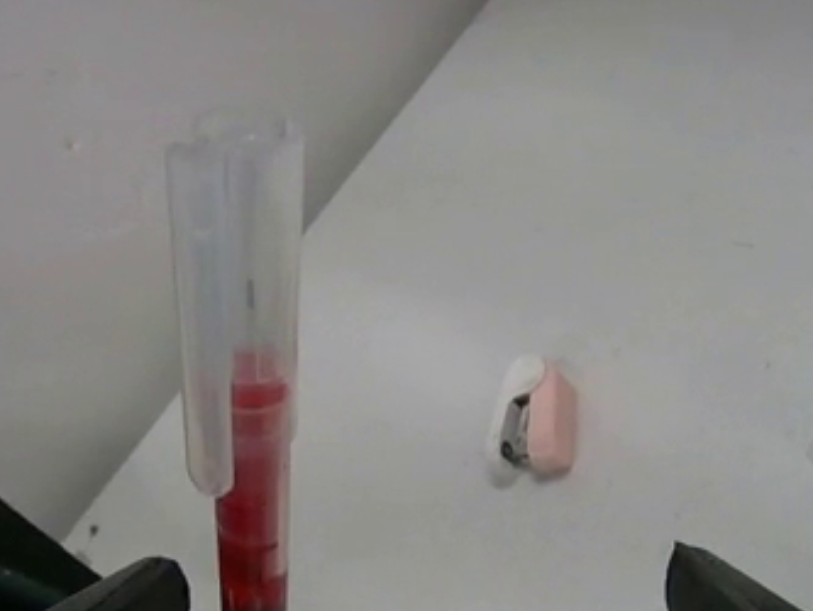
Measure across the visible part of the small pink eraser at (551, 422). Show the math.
Real span: about 6.0 cm
Endpoints: (551, 365), (551, 475)
Span in pixels = 475 - 365 = 110 px
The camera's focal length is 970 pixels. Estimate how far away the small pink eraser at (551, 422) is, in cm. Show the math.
Distance = focal length * real span / span in pixels = 970 * 6.0 / 110 = 52.9 cm
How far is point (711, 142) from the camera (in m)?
0.563
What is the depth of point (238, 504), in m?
0.123
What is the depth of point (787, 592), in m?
0.396
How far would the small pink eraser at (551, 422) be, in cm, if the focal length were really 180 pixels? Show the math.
Distance = focal length * real span / span in pixels = 180 * 6.0 / 110 = 9.8 cm
